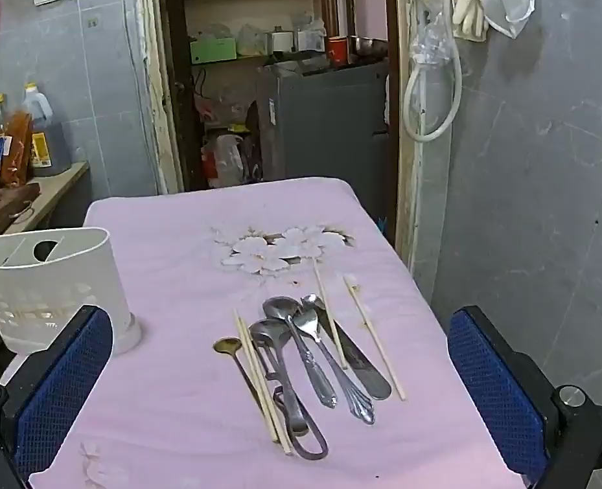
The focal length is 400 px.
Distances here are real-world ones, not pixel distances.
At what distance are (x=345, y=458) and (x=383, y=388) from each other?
0.082m

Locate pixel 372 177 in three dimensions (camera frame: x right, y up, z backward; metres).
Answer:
(0.292, 0.267, -1.576)

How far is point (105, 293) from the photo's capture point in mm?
364

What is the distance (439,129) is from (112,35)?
2.970 feet

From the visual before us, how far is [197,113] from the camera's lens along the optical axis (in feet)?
6.223

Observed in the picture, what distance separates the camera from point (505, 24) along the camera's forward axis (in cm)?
64.6

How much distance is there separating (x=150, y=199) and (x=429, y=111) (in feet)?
2.630

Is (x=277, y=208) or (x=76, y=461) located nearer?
(x=76, y=461)

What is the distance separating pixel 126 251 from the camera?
22.37 inches

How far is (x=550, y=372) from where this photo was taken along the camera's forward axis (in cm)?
76.3

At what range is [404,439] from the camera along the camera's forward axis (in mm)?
294

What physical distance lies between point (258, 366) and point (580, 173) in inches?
26.54

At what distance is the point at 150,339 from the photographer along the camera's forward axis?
414 millimetres

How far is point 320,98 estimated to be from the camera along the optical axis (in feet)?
4.487

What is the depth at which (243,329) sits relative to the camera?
16.45 inches

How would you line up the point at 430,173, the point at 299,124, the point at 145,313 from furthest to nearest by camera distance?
the point at 299,124
the point at 430,173
the point at 145,313

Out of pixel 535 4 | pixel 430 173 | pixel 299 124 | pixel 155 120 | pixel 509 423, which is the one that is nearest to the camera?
pixel 509 423

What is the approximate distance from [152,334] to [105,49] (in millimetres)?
808

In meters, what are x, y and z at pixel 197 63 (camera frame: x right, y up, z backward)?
(-0.552, 0.967, -1.939)

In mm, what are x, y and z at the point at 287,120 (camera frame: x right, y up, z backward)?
(-47, 443, -1378)

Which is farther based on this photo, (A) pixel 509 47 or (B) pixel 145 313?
(A) pixel 509 47

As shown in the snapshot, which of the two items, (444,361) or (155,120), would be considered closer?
(444,361)

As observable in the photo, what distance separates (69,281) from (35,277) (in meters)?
0.035
